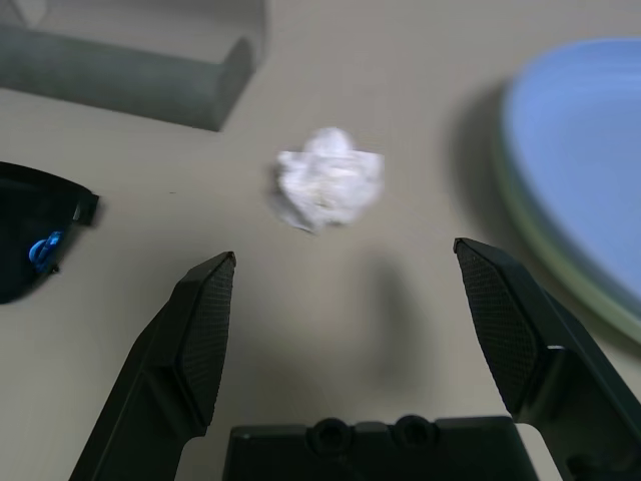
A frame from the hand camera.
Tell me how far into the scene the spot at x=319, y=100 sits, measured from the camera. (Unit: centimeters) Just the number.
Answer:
22.5
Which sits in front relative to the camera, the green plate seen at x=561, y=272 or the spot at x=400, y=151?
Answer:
green plate seen at x=561, y=272
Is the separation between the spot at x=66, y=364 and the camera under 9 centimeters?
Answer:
No
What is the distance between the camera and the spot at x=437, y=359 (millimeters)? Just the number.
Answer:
146
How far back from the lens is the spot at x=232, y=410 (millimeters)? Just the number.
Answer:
131
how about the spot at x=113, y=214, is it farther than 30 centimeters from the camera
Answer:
No
